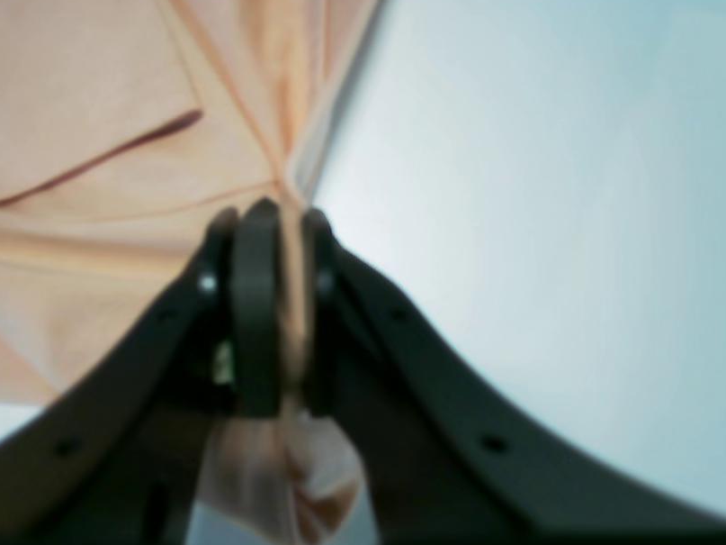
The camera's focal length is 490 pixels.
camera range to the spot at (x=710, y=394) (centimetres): 17.6
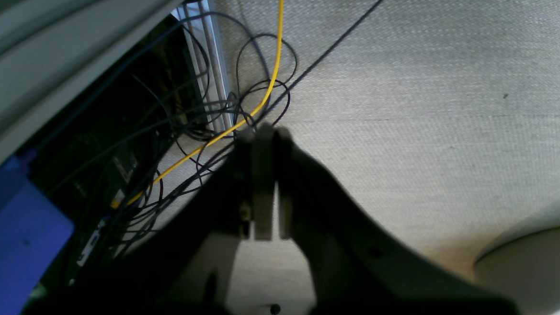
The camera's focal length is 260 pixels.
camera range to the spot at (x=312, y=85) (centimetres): 67.3
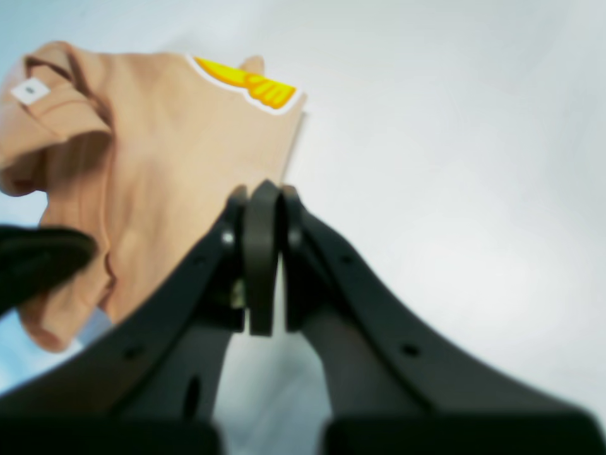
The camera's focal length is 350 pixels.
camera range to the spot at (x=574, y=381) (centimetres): 15.2
